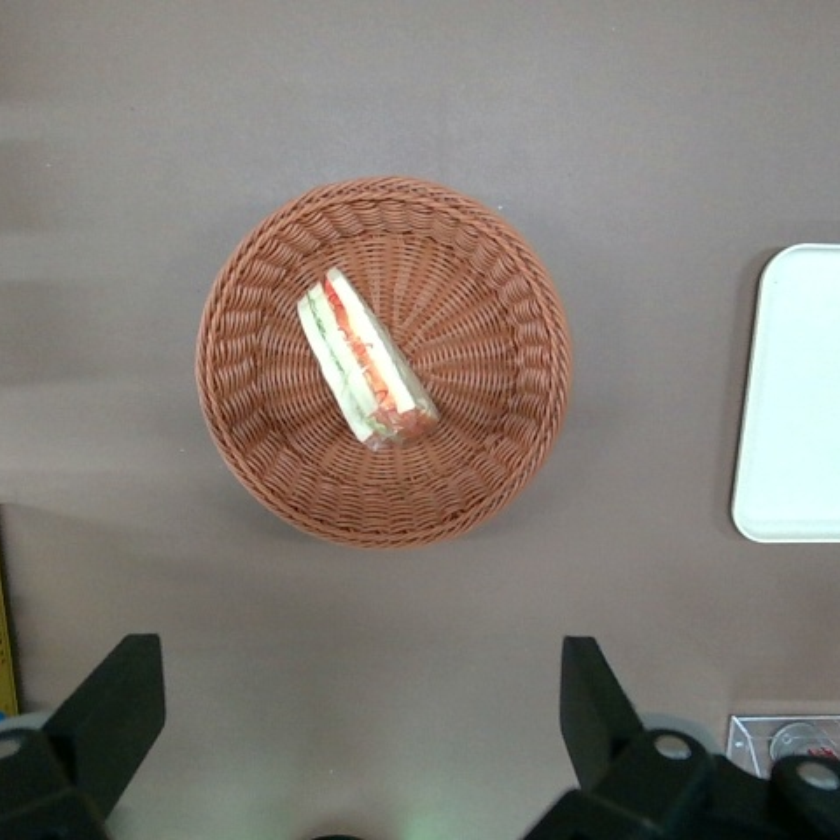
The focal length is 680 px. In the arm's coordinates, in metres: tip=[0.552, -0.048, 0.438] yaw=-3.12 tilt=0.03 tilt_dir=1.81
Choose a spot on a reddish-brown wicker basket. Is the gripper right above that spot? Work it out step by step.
Reddish-brown wicker basket: pixel (466, 298)
Where the gripper would land: (394, 416)
Offset right in the image ≈ 0.059 m
Offset up in the image ≈ 0.079 m
Image right, in the arm's axes = (cos(yaw), sin(yaw)) = (cos(-3.12), sin(-3.12)) = (-1.000, -0.022)
Image up, in the arm's axes = (-sin(yaw), cos(yaw)) = (0.022, -1.000)
Move = offset right × image right + offset up × image up = 0.059 × (-1.000, -0.022) + 0.079 × (0.022, -1.000) = (-0.057, -0.080) m
Goal = tip + move = (0.552, -0.048) + (-0.057, -0.080) = (0.495, -0.128) m
Length of the move = √((-0.057)² + (-0.080)²) = 0.098 m
Lined up (within 0.02 m)? 0.098 ≥ 0.02, so no
